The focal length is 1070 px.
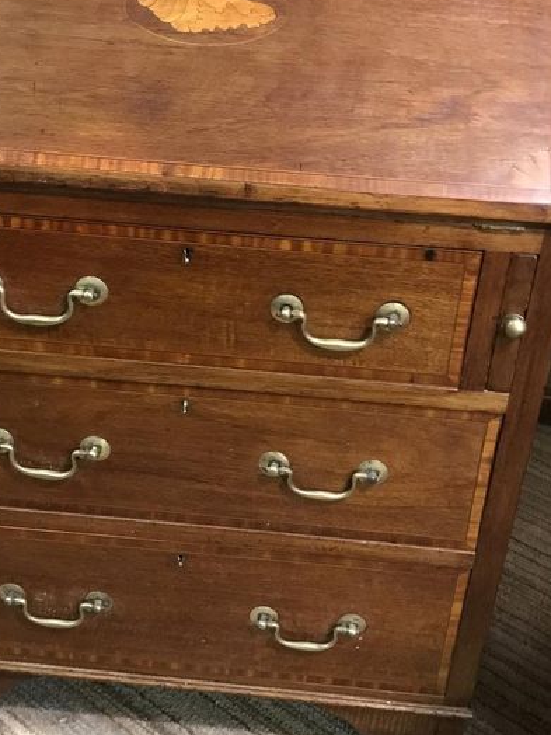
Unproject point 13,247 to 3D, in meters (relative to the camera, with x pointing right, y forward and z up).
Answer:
(-0.23, 0.92, 0.10)

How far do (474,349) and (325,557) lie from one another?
11.7 inches

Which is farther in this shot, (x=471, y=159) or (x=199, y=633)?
(x=199, y=633)

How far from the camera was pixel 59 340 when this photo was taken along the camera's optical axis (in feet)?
3.20

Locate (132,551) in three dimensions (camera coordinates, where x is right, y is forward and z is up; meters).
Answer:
(-0.15, 1.13, -0.19)

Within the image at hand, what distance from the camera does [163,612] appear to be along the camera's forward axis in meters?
1.19

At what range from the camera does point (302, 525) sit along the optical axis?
3.59ft

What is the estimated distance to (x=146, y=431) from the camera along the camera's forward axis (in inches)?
40.9

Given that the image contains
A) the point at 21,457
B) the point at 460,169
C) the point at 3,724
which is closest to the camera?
the point at 460,169

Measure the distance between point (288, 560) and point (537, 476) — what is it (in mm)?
803

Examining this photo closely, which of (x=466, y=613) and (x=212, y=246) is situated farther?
(x=466, y=613)

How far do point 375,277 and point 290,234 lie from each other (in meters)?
0.08

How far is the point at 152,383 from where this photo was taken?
1.00 m

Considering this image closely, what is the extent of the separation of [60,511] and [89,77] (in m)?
0.46

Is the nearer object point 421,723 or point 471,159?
point 471,159

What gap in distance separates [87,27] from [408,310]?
0.37 metres

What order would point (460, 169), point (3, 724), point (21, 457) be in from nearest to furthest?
point (460, 169)
point (21, 457)
point (3, 724)

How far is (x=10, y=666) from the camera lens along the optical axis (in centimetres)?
124

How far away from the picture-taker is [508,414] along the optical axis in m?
1.00

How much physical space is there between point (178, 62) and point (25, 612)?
63 centimetres

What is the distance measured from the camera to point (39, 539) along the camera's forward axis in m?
1.13

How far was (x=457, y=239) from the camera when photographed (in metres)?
0.89

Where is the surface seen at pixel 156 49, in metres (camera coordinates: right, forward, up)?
(-0.10, 0.91, 0.27)
